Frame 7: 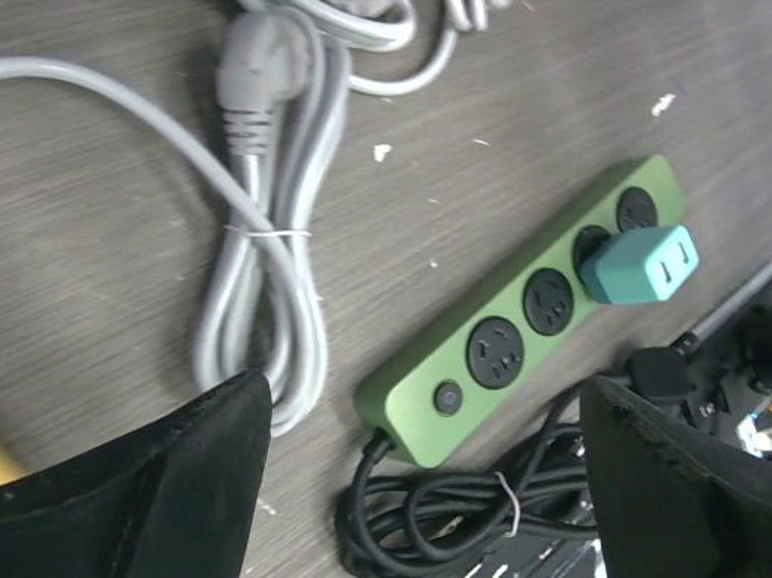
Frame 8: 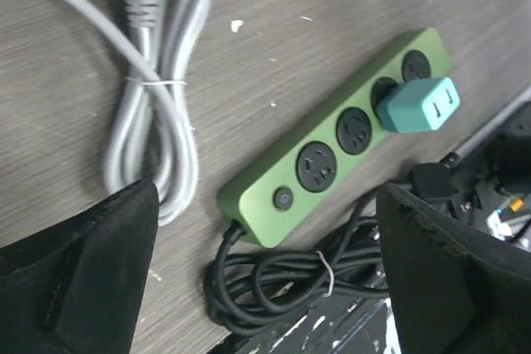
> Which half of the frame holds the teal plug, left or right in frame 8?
Right.
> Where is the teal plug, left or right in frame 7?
Right.
